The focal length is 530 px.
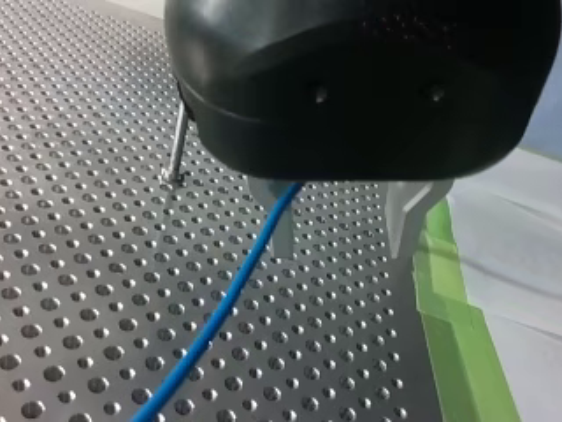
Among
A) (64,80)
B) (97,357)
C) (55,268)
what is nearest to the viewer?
(97,357)

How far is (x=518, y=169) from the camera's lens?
67.6 centimetres

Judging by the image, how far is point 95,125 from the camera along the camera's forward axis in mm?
447

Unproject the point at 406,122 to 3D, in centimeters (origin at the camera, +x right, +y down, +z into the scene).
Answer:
(2.0, -1.4, 8.6)

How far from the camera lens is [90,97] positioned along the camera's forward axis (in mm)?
487

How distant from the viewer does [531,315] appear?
0.398 m

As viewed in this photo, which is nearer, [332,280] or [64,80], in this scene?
[332,280]

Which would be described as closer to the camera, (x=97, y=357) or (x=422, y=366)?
(x=97, y=357)

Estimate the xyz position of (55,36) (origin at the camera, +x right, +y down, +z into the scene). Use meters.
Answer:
(-0.239, -0.185, 0.585)

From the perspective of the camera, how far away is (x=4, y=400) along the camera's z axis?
0.742 feet

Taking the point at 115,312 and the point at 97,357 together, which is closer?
the point at 97,357

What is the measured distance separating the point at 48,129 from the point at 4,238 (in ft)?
0.452

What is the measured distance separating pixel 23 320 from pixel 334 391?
0.159m

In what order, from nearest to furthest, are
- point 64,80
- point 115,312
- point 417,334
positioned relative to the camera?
point 115,312 < point 417,334 < point 64,80

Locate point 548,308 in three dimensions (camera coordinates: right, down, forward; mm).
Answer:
(212, 77, 415)

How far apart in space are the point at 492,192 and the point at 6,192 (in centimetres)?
47.5

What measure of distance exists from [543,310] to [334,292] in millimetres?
182

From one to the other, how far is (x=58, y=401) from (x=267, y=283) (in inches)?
5.56

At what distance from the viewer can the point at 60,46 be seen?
1.851ft

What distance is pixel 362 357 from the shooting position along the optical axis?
30.4cm

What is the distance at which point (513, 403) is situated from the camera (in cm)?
30.8

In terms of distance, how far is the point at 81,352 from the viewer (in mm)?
256

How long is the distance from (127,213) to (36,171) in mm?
70
